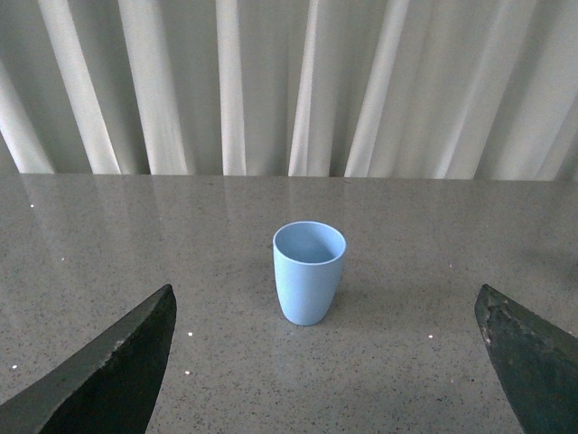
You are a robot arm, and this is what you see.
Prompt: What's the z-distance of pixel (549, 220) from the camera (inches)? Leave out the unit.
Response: 24.9

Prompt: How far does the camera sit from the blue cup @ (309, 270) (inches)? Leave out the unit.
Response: 14.0

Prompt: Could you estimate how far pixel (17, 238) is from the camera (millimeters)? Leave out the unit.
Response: 545

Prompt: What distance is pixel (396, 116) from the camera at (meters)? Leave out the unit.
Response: 0.674

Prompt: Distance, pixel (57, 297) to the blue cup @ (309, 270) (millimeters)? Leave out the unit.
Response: 321

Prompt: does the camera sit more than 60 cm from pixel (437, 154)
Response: Yes.

